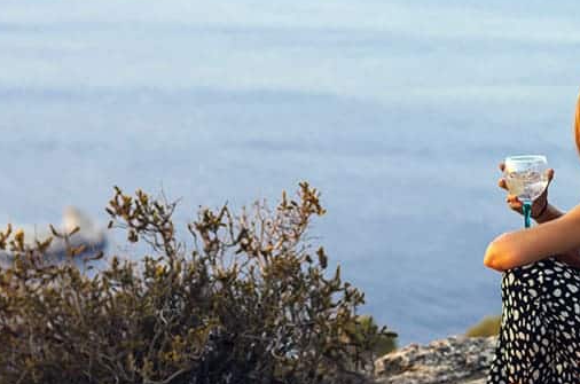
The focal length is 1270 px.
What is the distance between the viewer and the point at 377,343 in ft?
17.6

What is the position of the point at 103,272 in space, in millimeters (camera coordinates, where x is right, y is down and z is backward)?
(-745, 321, -5131)

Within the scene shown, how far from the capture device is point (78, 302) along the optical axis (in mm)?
5110

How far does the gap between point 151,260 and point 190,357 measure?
473 millimetres

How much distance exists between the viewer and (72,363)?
5121mm

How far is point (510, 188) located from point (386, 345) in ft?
17.2

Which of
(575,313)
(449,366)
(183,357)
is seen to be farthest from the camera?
(449,366)

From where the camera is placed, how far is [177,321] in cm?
509

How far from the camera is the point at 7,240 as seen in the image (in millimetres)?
5316

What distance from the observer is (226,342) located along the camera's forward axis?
512cm

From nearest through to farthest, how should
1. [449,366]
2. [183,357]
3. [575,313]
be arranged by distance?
[575,313] < [183,357] < [449,366]

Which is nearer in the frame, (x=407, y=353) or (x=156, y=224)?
(x=156, y=224)

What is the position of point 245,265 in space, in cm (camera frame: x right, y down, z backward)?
(-18, 30, -520)

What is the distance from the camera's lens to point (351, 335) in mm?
5145

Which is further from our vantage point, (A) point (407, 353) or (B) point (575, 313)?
(A) point (407, 353)

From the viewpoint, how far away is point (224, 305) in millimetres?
5045

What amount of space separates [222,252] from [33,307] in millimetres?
780

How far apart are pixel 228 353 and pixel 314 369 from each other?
36cm

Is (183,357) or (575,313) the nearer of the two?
(575,313)

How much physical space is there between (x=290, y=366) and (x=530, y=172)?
1767 millimetres

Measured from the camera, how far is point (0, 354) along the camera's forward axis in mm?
5179

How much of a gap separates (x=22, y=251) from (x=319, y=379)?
132cm

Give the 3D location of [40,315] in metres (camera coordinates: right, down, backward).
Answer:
(-0.99, 0.49, -5.13)
